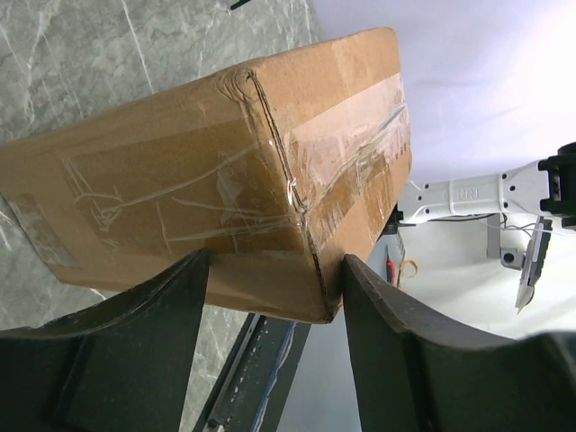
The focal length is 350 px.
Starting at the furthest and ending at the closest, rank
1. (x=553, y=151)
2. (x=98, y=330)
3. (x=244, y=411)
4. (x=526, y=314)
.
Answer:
1. (x=526, y=314)
2. (x=553, y=151)
3. (x=244, y=411)
4. (x=98, y=330)

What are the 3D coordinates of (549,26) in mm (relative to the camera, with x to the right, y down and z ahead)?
(431, -314, 572)

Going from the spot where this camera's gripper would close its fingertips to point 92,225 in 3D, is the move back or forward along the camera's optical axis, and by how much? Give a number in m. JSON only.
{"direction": "forward", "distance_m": 0.036}

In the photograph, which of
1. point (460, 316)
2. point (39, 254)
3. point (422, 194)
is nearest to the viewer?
point (39, 254)

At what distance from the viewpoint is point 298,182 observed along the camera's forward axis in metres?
0.120

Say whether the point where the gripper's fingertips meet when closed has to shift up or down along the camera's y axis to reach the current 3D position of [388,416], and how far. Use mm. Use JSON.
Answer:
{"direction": "down", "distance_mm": 26}

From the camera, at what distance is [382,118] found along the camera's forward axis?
7.70 inches

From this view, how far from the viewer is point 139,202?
0.154 m

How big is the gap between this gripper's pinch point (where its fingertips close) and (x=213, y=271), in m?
0.027

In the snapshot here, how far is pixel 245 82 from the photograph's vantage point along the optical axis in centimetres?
10.4

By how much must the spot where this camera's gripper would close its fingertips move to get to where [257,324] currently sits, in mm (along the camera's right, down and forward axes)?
(-33, 124, 319)

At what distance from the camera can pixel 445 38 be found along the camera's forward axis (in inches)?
24.96

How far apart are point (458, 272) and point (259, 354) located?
94.6 cm

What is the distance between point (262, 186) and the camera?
117mm

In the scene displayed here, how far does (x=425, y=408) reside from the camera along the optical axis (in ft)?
0.204

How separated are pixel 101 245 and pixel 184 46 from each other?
256 millimetres

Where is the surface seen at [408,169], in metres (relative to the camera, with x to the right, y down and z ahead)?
(0.084, -0.034, 0.244)

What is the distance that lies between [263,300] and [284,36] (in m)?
0.501

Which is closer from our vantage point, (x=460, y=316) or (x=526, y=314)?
(x=526, y=314)

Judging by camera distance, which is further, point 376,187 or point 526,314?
point 526,314

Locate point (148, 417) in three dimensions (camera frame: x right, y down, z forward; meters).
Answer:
(-0.035, 0.050, 0.088)

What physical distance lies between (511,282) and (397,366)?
1.277m

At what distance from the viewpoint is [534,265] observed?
2.346 feet

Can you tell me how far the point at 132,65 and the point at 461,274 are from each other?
3.864 feet

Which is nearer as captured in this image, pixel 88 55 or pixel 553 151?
pixel 88 55

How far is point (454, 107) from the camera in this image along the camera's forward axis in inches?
28.56

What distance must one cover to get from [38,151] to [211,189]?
111 mm
